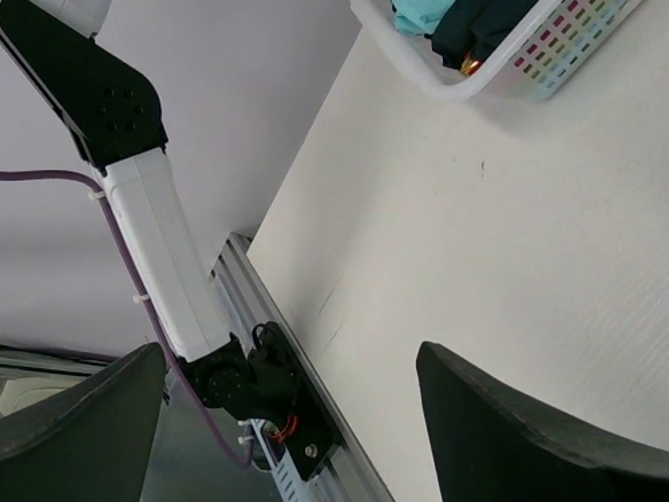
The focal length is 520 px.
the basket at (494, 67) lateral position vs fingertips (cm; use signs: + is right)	12.7
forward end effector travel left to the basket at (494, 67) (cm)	23.6
